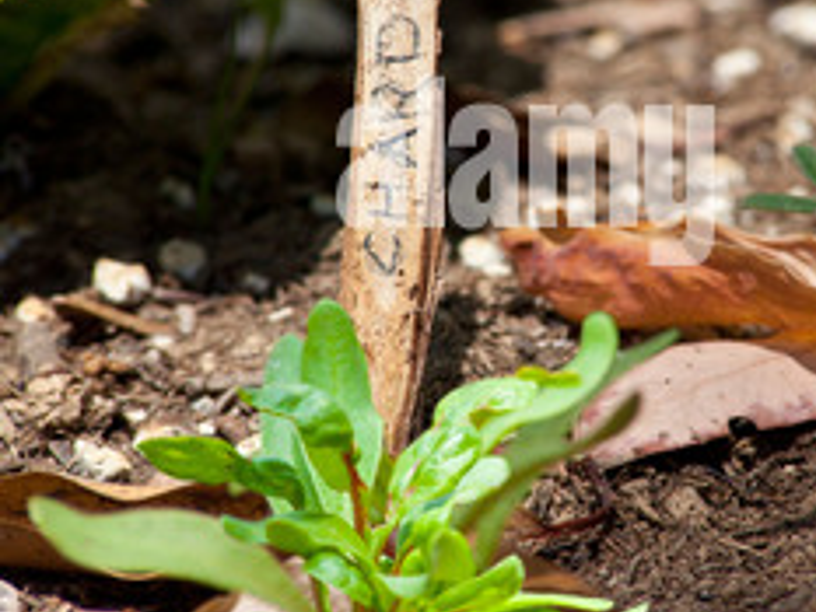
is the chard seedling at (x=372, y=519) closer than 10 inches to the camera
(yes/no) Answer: No
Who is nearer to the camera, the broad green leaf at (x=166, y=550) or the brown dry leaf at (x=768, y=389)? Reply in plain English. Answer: The broad green leaf is the nearer one.
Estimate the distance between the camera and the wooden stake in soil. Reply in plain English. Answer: Roughly 23.7 inches from the viewpoint.
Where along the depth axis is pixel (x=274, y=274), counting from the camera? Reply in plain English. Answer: Roughly 26.9 inches.
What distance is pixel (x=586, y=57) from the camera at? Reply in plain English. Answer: 30.8 inches, roughly.
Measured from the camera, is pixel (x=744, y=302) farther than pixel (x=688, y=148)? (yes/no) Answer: No
